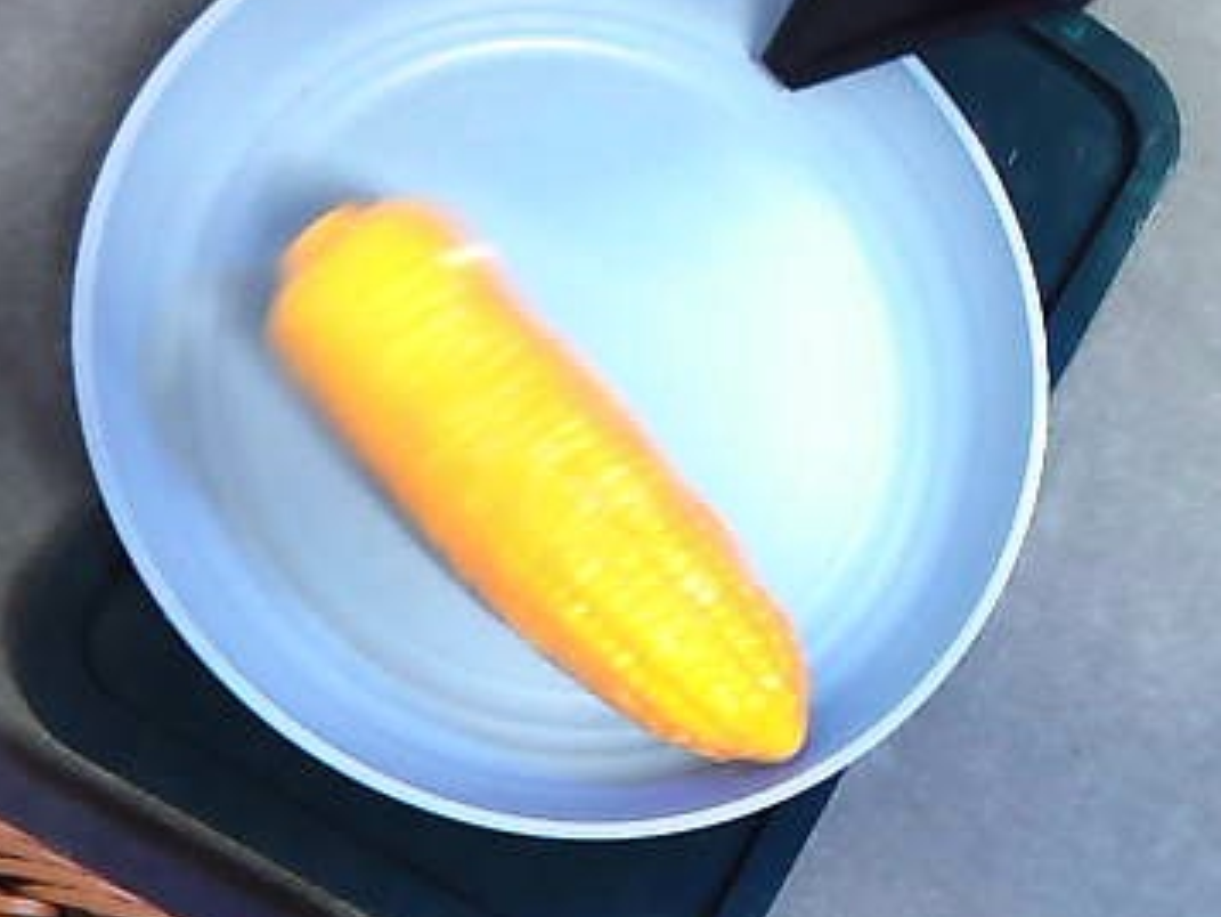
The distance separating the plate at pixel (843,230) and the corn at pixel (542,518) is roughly 4.3 inches.
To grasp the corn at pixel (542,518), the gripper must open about 1.9 inches.
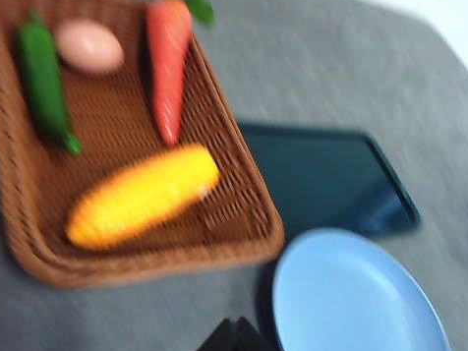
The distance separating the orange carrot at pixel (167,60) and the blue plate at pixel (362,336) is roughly 12.4 inches.
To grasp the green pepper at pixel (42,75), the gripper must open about 1.1 inches.
